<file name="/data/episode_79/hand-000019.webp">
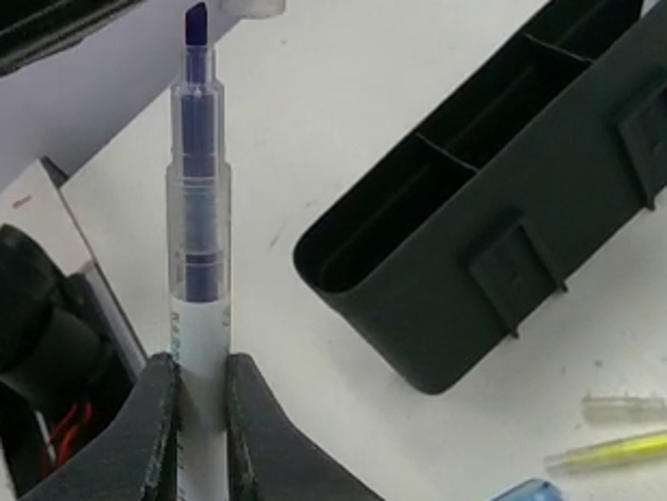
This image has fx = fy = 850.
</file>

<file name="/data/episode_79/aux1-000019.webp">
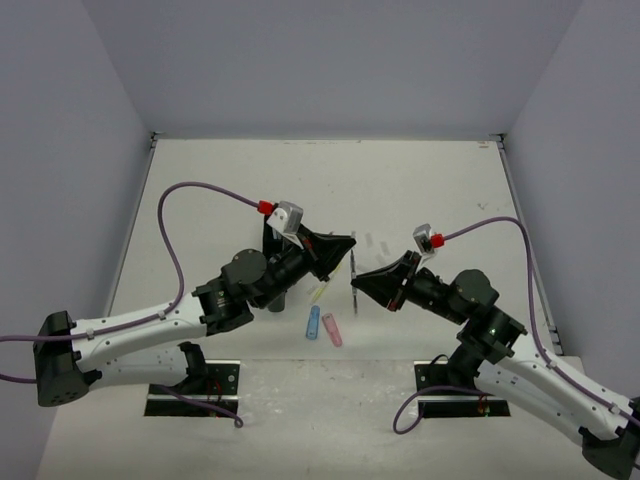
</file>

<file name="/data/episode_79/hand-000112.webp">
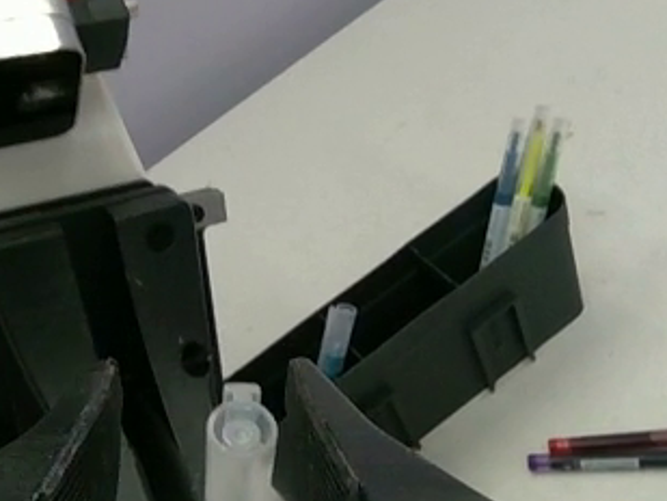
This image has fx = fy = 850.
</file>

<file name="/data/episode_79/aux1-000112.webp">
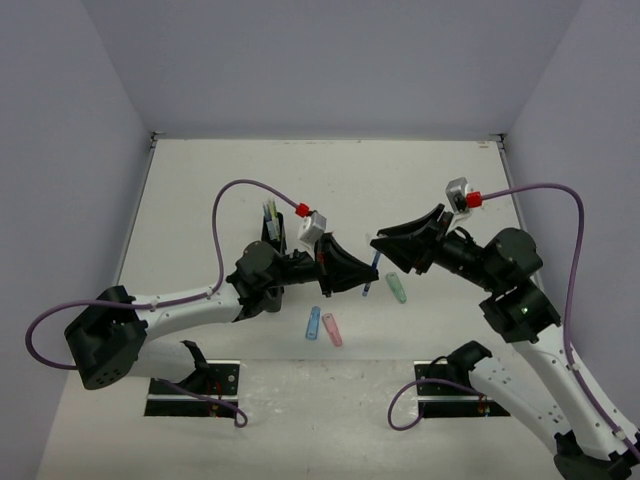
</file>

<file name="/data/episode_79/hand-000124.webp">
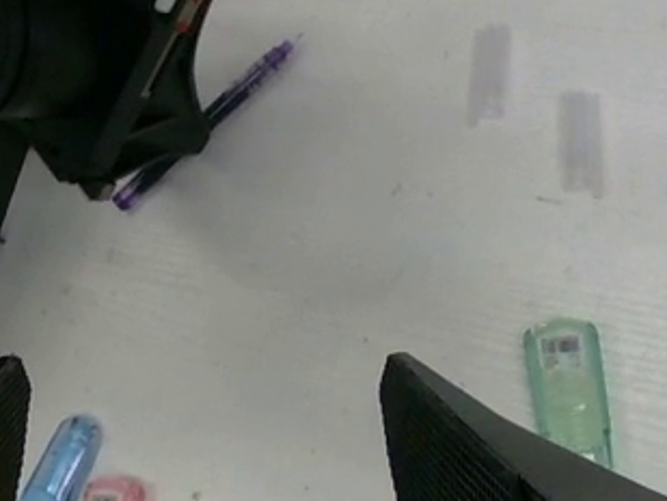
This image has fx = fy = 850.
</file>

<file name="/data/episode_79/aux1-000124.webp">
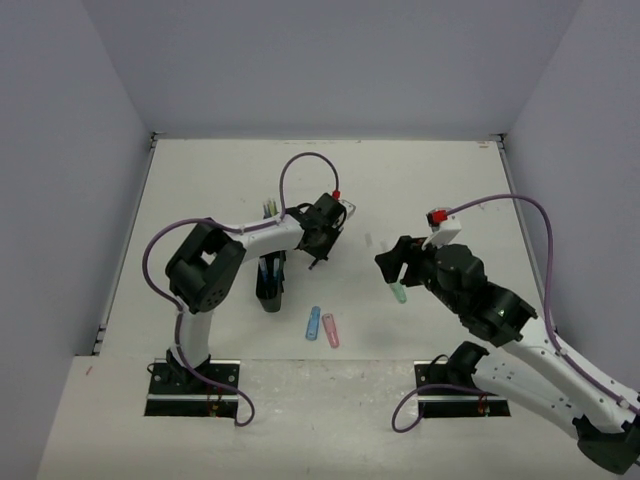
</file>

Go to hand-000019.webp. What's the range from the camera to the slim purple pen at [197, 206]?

12 centimetres

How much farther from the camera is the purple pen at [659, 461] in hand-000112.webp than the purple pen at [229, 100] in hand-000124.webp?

8 centimetres

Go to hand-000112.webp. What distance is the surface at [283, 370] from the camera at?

51 centimetres

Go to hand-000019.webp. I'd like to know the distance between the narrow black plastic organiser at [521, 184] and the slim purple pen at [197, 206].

28 centimetres

